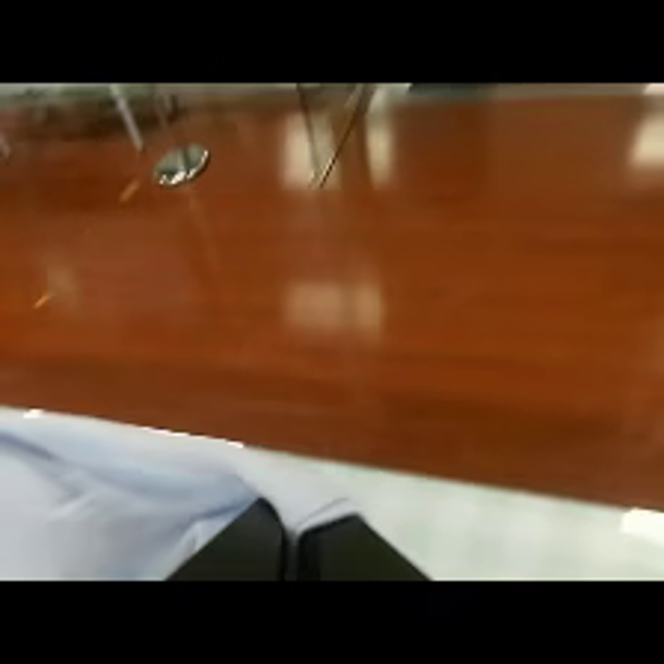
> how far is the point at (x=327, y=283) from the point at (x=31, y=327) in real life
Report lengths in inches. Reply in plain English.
Between the point at (x=31, y=327) and the point at (x=327, y=283), the distance is 19.2 in.
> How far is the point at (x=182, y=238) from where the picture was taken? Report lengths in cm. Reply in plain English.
The point at (x=182, y=238) has a depth from the camera of 117.9 cm.
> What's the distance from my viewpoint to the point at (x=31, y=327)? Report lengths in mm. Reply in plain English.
From where the picture was taken, the point at (x=31, y=327) is about 1104 mm away.
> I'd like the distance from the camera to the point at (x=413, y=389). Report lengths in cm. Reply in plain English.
The range from the camera to the point at (x=413, y=389) is 86.6 cm.
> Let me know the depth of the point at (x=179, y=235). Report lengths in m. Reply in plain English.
Measured from the camera, the point at (x=179, y=235) is 1.186 m away.
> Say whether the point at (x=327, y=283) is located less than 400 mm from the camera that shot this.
Nope
